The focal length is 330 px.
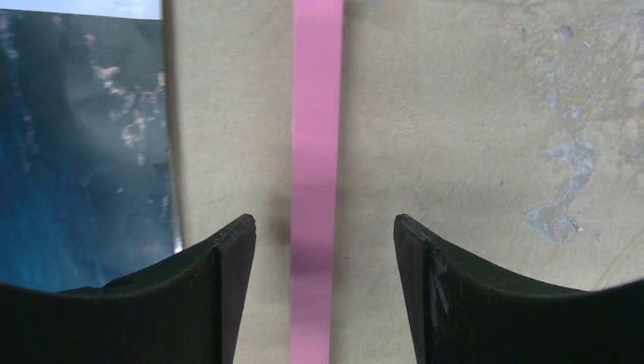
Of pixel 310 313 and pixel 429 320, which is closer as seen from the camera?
pixel 429 320

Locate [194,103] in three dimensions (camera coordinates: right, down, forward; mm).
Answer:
(-62, -39, 154)

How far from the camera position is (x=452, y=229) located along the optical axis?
7.05 inches

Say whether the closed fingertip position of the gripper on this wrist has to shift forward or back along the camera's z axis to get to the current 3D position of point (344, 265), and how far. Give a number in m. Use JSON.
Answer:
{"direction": "forward", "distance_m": 0.028}

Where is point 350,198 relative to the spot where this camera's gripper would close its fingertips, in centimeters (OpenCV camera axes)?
(1.3, -1.0, 2.1)

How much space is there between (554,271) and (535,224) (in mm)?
33

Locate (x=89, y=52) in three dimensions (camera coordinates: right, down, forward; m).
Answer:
(-0.105, -0.059, 0.143)

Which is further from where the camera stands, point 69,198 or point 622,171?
point 622,171

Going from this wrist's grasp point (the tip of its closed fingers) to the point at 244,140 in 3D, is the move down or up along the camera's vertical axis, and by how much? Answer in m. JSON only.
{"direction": "up", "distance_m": 0.038}

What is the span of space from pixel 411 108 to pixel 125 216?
0.489 ft

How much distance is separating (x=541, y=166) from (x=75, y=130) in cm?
23.2

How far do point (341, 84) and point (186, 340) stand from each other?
12.4cm

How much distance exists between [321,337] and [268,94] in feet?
0.404

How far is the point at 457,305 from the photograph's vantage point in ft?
0.255

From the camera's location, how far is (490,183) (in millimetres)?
175

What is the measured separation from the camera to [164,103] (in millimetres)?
151

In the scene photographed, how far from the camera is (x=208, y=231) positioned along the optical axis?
16.7 cm

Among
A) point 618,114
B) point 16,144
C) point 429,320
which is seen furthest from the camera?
point 618,114

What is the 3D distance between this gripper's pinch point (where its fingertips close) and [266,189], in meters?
0.036

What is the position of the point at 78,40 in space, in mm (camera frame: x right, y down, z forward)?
(-108, -64, 141)

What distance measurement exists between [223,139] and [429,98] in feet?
0.336

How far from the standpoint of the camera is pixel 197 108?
0.506 feet

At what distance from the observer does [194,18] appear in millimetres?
146

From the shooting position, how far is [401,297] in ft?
0.609

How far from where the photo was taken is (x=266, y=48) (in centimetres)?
15.1

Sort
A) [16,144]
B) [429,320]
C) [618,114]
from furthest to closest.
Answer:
[618,114], [16,144], [429,320]

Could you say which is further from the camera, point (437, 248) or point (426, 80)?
point (426, 80)
